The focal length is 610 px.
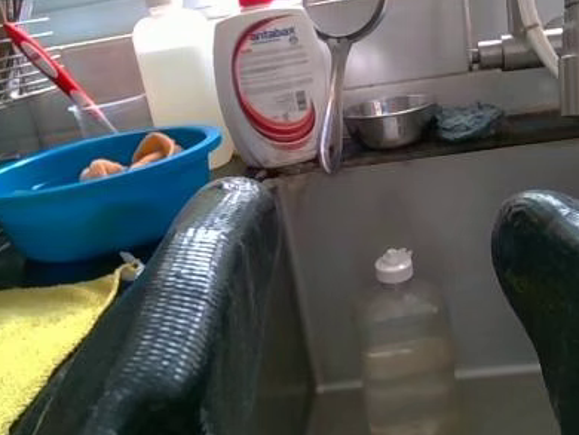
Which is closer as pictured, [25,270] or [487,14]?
[25,270]

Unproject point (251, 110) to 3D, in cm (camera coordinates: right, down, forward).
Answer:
(-3.1, -9.0, 49.7)

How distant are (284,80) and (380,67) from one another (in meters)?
0.10

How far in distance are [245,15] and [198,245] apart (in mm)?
435

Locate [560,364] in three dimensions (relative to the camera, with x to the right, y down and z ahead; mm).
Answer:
(37, 20, 81)

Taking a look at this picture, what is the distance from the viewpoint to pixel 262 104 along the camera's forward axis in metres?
0.49

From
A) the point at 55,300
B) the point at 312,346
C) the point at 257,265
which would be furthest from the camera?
the point at 312,346

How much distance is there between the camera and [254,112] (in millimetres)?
497

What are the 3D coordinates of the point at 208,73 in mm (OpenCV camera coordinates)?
(-68, -123, 508)

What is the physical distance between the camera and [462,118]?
0.48 meters

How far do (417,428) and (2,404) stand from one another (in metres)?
0.35

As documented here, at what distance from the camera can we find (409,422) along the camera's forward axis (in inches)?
19.71

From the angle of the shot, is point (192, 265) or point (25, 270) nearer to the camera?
point (192, 265)

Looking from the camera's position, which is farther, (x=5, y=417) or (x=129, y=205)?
(x=129, y=205)

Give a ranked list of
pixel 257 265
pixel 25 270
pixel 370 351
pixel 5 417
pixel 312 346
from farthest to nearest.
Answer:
pixel 312 346 > pixel 370 351 > pixel 25 270 > pixel 5 417 > pixel 257 265

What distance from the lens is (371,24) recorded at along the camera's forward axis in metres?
0.48

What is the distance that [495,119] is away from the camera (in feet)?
1.56

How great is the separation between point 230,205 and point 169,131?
1.315ft

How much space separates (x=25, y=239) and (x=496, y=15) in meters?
0.40

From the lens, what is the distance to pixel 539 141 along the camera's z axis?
46.5 centimetres

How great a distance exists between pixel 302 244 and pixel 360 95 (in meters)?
0.14

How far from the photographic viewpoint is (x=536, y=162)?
472 millimetres

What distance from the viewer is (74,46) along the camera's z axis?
56.6 cm
